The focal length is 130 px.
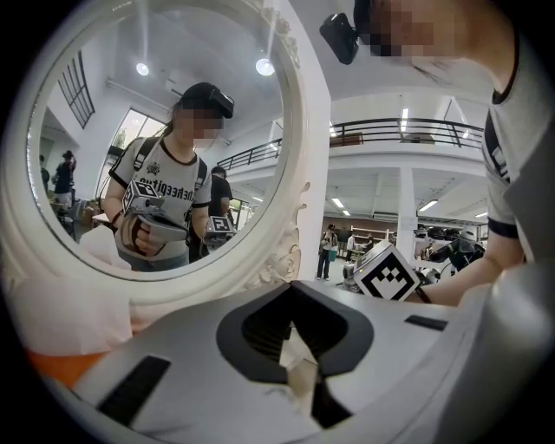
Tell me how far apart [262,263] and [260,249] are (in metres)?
0.030

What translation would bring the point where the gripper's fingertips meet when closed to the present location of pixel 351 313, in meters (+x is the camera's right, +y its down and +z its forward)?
(0.027, -0.005, -0.057)

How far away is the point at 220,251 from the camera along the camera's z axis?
0.196 meters

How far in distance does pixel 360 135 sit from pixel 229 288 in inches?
142.23

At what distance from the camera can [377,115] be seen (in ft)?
7.024

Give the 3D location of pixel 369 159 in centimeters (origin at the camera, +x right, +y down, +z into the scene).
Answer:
(172.1, -117.0, 218.5)

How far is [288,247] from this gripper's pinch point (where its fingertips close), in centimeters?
20.8

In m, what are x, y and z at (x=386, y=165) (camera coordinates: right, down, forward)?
(1.975, -1.028, 2.011)

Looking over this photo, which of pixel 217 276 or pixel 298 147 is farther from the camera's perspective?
pixel 298 147

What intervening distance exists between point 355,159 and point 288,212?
2.804m

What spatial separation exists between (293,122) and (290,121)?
1.1 cm

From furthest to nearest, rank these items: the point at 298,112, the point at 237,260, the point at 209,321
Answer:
the point at 298,112
the point at 237,260
the point at 209,321

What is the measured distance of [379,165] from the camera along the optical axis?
2.086 metres

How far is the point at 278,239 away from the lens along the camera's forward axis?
0.886 feet

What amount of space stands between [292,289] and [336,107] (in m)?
3.692

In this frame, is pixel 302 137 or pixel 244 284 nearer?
pixel 244 284

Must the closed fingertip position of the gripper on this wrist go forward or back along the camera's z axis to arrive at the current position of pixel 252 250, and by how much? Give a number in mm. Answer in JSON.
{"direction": "forward", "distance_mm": 97}

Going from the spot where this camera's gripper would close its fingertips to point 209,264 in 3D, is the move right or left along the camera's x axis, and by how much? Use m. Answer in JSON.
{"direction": "left", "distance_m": 0.115}

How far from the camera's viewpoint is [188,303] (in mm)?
121

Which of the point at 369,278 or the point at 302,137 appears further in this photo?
the point at 302,137

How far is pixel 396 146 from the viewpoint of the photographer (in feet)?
6.066

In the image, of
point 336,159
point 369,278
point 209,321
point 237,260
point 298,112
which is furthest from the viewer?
point 336,159

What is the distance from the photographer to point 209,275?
153 millimetres

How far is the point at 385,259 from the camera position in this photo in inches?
5.06

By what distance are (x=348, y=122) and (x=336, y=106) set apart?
48.4 cm

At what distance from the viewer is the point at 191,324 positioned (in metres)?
0.043

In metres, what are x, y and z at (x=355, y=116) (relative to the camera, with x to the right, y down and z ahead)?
(1.724, -2.453, 2.413)
